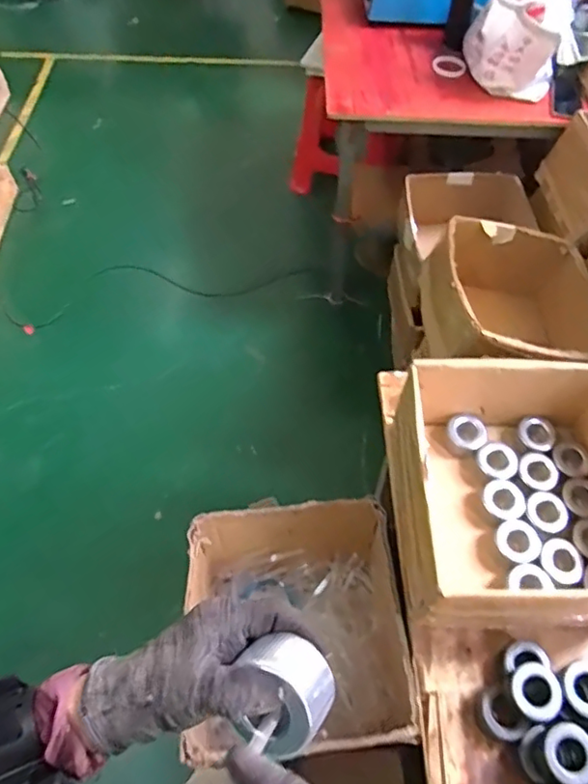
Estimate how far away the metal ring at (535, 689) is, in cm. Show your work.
Endpoints: (535, 662), (536, 724)
Physical size ≈ 7.6 cm
Size in the image = √((536 − 535)² + (724 − 662)²) = 62 px
Focal length ≈ 570 px
Depth = focal length × physical size ÷ size in the image = 570 × 7.6 ÷ 62 = 69.9 cm
